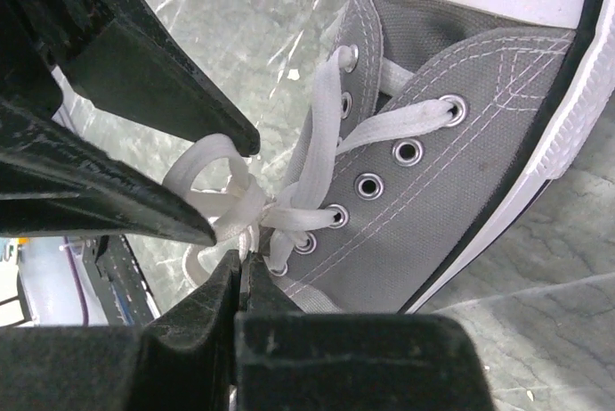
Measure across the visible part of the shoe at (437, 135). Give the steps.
Actual size ≈ 8.8 cm
Edge pixels: (340, 29), (514, 219)
Size in the image = sqrt((514 - 340)^2 + (219 - 29)^2) = 258 px
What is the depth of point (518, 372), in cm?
14.2
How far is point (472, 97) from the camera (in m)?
0.109
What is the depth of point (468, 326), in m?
0.154
